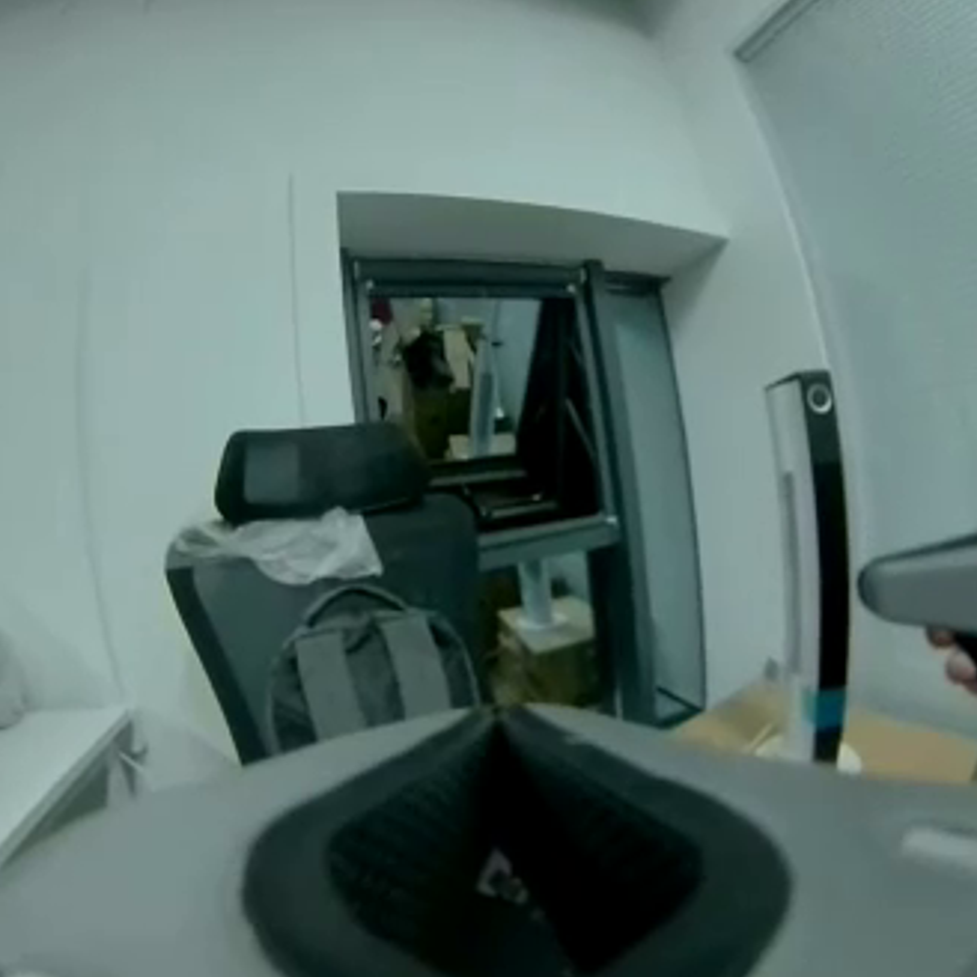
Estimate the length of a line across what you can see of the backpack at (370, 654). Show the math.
True span: about 27.0 cm
Edges: (269, 680), (457, 633)
Apparent span = sqrt((457 - 269)^2 + (680 - 633)^2) = 194 px
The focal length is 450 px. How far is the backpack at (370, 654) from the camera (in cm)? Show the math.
Depth = focal length * true span / apparent span = 450 * 27.0 / 194 = 62.6 cm
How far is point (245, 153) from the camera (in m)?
0.886
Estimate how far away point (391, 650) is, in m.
0.595
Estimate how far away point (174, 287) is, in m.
0.846
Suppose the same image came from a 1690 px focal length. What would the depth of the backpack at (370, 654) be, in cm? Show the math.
Depth = focal length * true span / apparent span = 1690 * 27.0 / 194 = 235.2 cm
